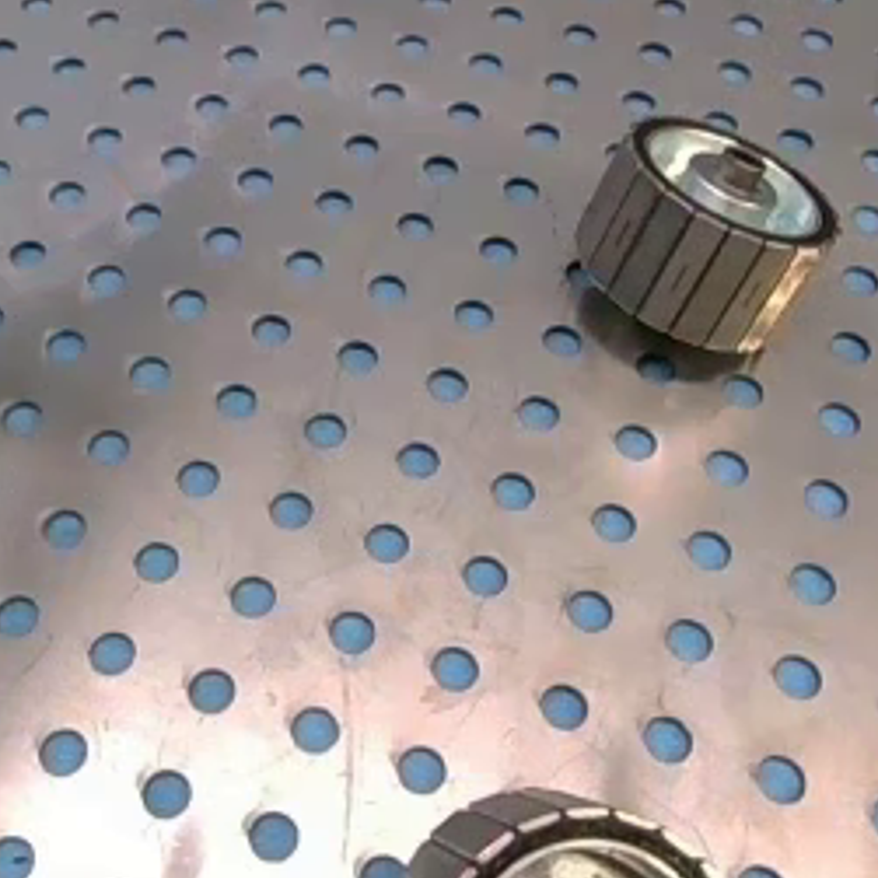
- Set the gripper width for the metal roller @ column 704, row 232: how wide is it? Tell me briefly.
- Maybe 3.6 centimetres.
